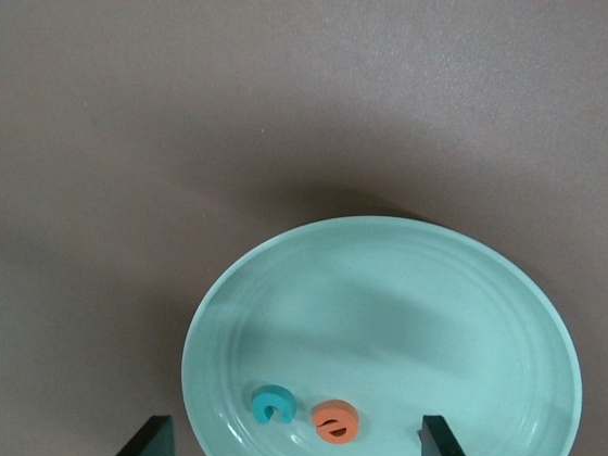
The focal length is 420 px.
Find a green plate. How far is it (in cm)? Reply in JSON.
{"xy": [395, 317], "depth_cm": 21.8}
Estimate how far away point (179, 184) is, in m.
0.213
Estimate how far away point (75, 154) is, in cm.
21.5
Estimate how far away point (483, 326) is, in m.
0.212
